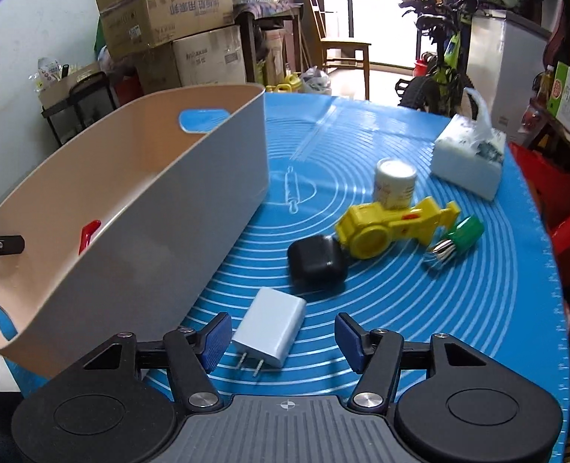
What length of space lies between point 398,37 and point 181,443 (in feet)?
10.491

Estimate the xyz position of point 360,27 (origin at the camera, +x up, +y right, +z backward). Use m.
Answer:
(2.117, 0.749, -2.237)

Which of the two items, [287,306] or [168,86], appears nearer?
[287,306]

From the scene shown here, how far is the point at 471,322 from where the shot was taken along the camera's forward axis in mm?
171

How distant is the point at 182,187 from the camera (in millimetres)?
150

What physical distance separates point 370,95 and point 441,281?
1.980 m

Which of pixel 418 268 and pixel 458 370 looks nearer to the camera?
pixel 458 370

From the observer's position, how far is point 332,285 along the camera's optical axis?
19.9 centimetres

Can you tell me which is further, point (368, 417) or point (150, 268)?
point (150, 268)

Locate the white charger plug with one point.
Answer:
(270, 329)

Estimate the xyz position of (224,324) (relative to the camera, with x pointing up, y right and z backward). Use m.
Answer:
(-0.039, -0.026, -0.112)

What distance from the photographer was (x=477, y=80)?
1126 mm

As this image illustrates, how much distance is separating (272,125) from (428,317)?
0.367 meters

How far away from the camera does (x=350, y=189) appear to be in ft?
0.966

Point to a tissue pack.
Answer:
(468, 164)

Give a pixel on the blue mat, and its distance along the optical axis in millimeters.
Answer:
(401, 291), 200 millimeters

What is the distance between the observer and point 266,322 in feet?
0.557

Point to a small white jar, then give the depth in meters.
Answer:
[396, 183], 0.207 meters

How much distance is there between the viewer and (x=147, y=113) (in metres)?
0.296

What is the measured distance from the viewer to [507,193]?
27.7 centimetres

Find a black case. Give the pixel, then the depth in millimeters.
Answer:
(317, 265), 199 millimeters

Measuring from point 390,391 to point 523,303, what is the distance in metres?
0.218
